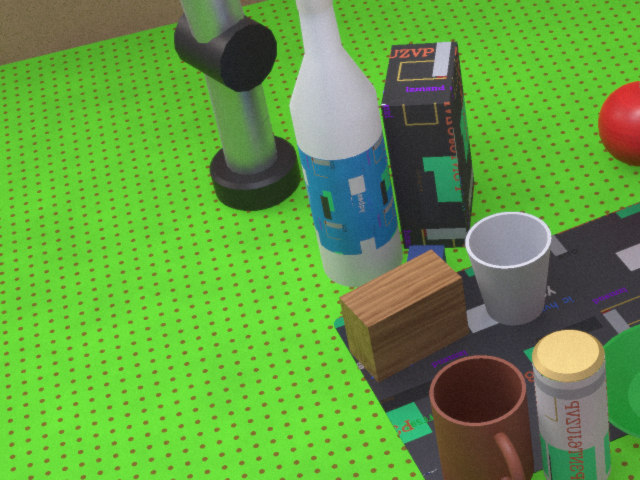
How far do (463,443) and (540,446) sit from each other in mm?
104

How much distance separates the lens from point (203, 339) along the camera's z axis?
1.413m

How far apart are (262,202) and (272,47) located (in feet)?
0.536

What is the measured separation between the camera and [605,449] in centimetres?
118.9

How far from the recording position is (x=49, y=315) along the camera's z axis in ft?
4.829

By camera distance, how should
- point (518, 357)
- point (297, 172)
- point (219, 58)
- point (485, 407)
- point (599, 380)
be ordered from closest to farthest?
point (599, 380) → point (485, 407) → point (518, 357) → point (219, 58) → point (297, 172)

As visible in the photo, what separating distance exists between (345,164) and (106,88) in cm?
49.9

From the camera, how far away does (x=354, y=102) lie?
1.312m

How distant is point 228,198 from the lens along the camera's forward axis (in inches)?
60.53

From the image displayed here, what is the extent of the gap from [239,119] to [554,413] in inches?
19.05

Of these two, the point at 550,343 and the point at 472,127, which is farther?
the point at 472,127

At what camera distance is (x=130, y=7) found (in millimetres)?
1809

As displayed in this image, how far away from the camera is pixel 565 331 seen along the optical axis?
115.8 centimetres

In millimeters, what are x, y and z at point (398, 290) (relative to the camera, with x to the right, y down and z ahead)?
(67, 43, 1321)

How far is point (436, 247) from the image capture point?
1.416m

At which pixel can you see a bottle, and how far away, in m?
[343, 155], 1.333 m

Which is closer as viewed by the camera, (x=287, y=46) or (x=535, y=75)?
(x=535, y=75)

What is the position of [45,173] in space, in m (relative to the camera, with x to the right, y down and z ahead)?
(-0.291, -0.071, 1.646)

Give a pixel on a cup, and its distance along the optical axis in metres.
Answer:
(509, 247), 1.374 metres
